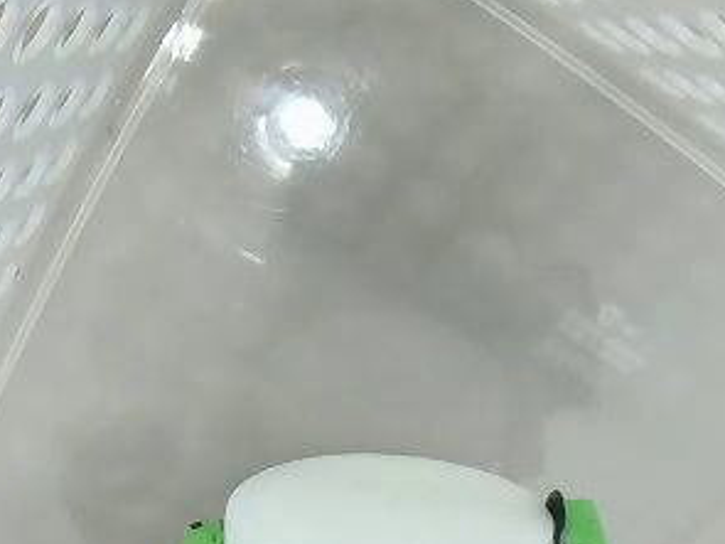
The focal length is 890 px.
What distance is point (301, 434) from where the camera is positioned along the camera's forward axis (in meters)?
0.16

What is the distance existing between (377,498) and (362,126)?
0.06 metres

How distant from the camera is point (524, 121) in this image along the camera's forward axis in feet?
0.47

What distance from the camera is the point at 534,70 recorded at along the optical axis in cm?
14.1

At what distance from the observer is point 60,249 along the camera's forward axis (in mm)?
152

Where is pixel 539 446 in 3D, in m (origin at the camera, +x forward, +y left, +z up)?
(0.162, -0.033, -0.032)

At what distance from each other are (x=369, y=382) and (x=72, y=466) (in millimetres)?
61

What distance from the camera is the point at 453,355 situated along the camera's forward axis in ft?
0.52

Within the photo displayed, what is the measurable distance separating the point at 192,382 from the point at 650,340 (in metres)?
0.08

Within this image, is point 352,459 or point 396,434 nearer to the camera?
point 352,459

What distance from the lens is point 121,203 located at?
149mm

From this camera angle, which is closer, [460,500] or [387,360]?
[460,500]

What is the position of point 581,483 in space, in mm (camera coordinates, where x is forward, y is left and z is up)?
(165, -42, -40)

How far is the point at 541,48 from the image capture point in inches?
5.49

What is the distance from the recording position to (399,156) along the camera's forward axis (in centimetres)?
14.6

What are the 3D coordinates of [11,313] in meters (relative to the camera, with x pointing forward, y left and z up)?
(0.155, 0.065, -0.007)

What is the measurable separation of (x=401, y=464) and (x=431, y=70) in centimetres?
6.3

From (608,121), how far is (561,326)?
0.04 metres

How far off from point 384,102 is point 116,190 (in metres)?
0.05

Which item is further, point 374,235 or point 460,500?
point 374,235

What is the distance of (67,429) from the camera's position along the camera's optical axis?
16.2 cm
